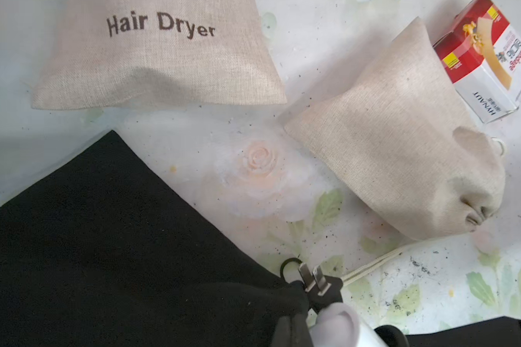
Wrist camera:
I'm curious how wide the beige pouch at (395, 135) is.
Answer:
18.6 cm
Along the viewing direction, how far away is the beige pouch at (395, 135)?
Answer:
23.8 cm
